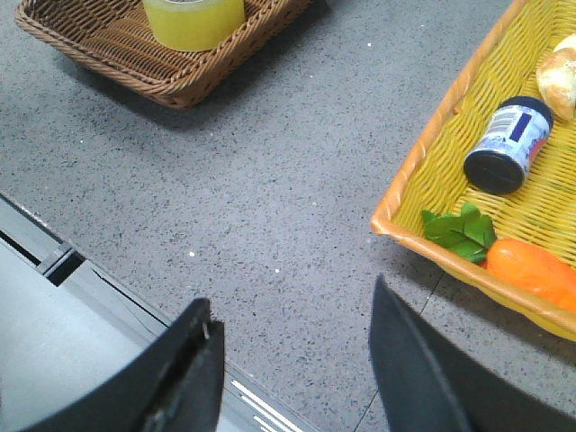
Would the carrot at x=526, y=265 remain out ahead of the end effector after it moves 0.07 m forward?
Yes

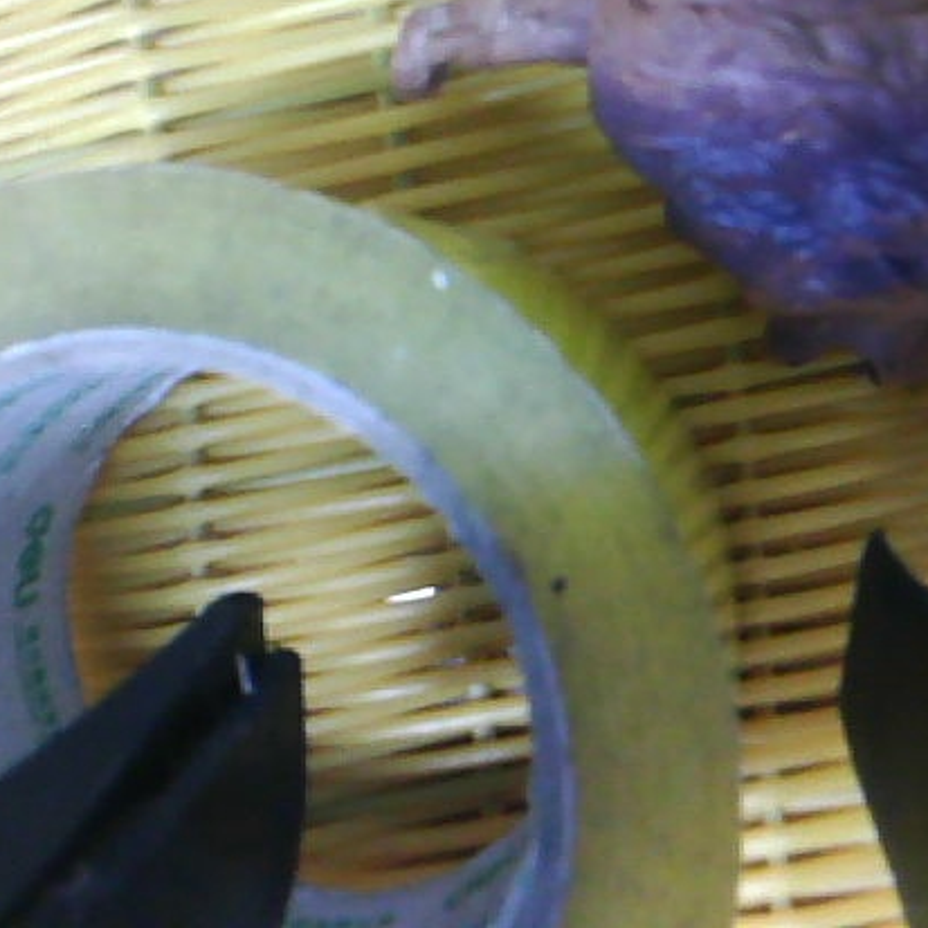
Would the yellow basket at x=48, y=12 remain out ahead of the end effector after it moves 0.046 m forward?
Yes

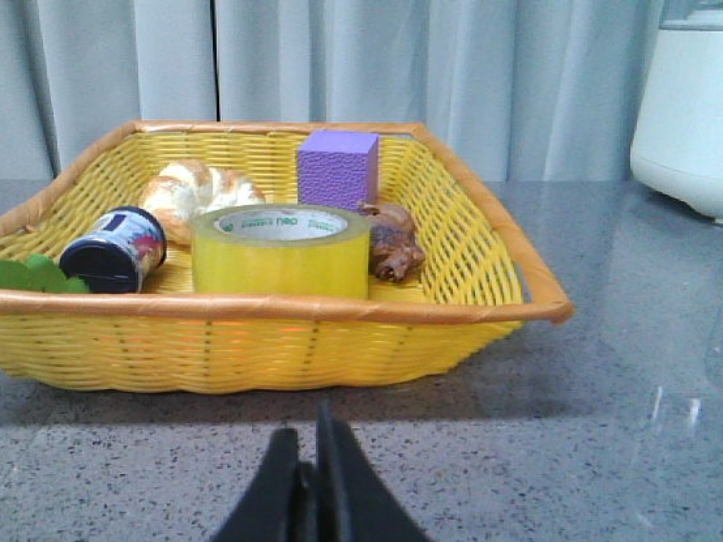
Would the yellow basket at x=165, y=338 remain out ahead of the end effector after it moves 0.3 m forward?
No

